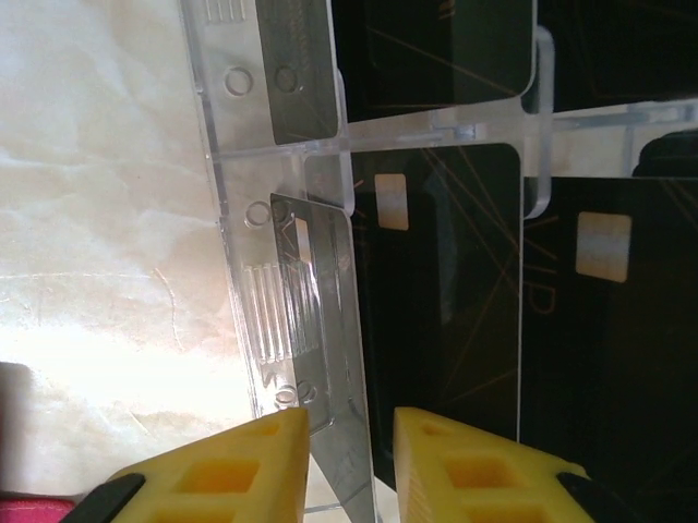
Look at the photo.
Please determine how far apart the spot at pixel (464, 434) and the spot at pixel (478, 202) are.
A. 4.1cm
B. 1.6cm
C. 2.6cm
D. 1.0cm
A
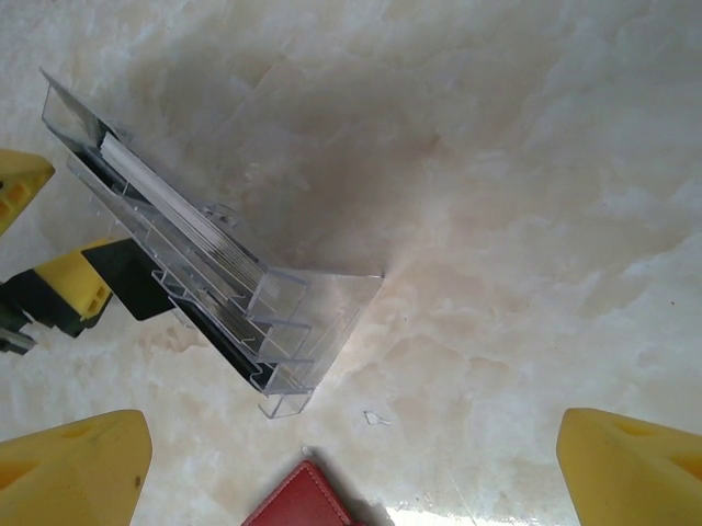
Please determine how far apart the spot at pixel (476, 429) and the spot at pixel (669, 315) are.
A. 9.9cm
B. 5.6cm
A
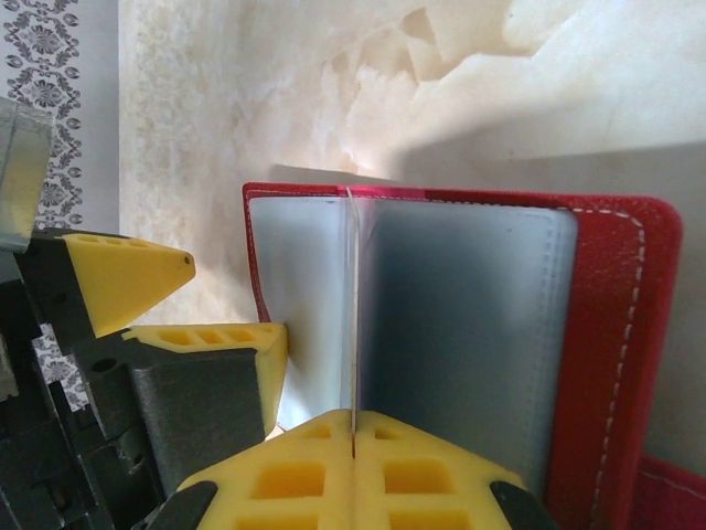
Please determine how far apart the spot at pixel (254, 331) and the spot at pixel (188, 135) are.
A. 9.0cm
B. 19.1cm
B
